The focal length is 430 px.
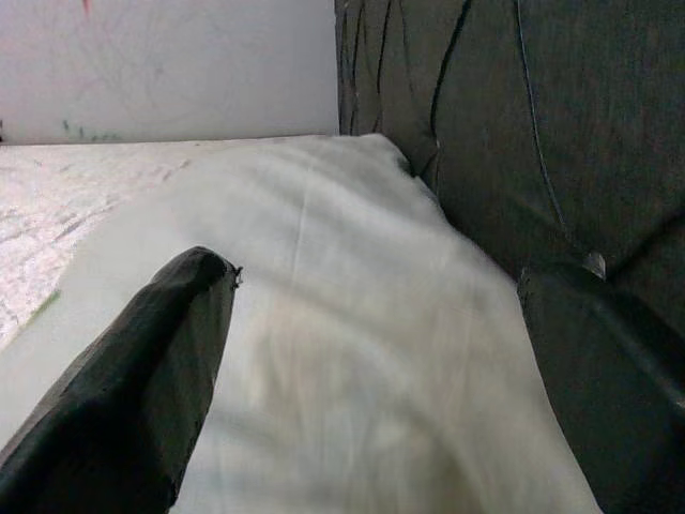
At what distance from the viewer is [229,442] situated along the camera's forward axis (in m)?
0.140

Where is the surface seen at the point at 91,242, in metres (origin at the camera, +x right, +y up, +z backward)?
(-0.144, 0.007, -0.248)

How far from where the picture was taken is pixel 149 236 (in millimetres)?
253

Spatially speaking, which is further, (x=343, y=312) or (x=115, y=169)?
(x=115, y=169)

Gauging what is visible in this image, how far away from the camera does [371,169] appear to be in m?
0.336

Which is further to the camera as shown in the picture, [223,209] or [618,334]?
[223,209]

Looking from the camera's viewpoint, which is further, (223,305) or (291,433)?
(291,433)

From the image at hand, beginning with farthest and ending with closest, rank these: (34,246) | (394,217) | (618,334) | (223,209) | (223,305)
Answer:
(34,246), (223,209), (394,217), (223,305), (618,334)

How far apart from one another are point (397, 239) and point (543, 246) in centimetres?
7.6

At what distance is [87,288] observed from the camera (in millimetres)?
214

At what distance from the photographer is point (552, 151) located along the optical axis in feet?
0.689

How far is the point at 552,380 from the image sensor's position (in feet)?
0.290

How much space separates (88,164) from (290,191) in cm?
105.9

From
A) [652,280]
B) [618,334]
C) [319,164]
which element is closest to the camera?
[618,334]

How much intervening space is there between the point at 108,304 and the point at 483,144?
0.788ft

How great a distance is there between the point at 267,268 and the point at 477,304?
0.307 ft

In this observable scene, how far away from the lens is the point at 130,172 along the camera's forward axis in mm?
1031

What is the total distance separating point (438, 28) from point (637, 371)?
37.2 centimetres

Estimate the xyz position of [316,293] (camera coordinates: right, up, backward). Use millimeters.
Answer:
(-11, -16, -178)

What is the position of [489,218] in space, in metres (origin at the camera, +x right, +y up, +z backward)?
(0.096, 0.023, -0.283)

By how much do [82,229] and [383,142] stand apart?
51.7 cm

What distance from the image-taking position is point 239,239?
23.1 centimetres

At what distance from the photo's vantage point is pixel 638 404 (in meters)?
0.064
